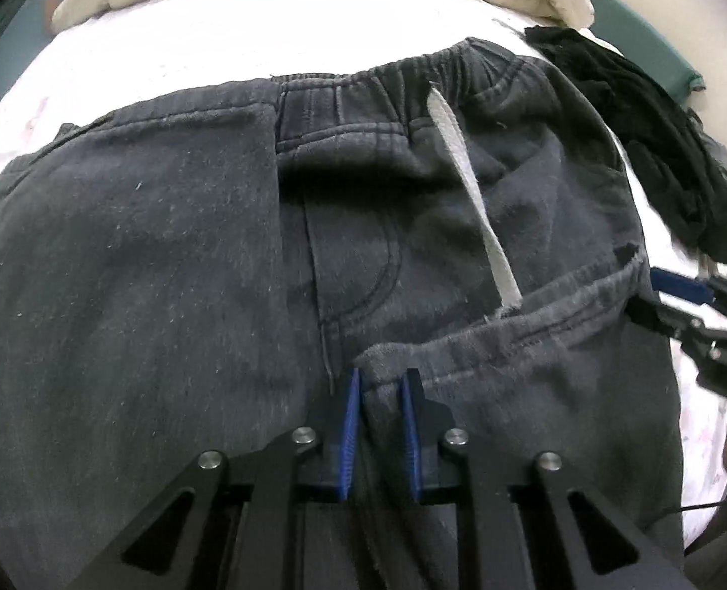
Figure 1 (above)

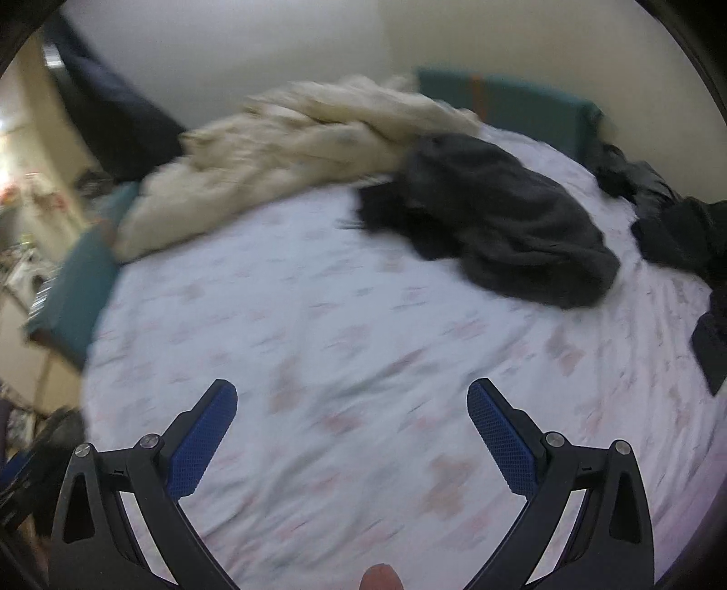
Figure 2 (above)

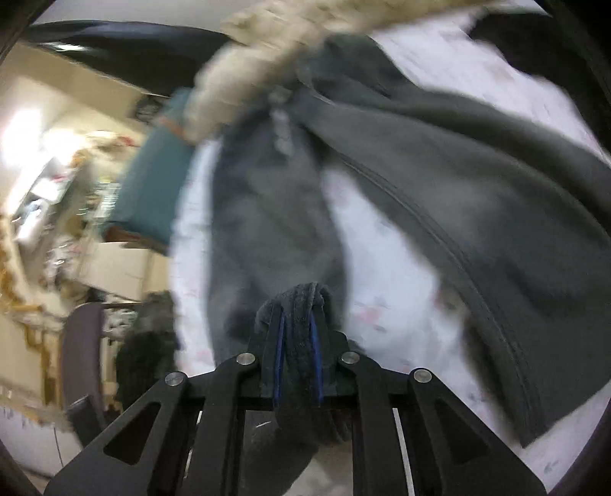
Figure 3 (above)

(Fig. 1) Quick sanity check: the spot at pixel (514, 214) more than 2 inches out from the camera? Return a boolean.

true

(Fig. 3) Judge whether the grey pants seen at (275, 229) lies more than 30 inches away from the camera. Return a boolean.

false

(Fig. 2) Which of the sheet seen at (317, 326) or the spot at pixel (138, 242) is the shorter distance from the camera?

sheet seen at (317, 326)

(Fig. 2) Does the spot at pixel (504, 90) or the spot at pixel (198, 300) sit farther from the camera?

spot at pixel (504, 90)

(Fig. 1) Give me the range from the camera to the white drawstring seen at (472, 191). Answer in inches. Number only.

5.6

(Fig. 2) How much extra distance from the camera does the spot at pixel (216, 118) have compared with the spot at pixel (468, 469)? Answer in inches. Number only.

34.0

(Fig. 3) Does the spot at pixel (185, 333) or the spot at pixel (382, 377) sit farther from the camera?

spot at pixel (185, 333)

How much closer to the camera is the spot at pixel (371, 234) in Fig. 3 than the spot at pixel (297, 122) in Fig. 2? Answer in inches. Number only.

18.1

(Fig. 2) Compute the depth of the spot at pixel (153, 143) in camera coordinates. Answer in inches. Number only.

31.7

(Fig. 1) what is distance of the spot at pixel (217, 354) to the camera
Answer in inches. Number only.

4.4

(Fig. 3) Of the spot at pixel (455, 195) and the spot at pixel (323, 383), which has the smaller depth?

spot at pixel (323, 383)

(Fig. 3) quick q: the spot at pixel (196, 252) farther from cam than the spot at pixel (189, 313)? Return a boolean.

true

